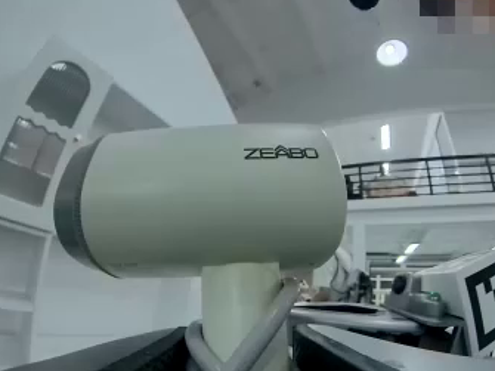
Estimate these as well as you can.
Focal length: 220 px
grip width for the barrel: 5.5 cm.
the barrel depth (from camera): 7.6 cm.
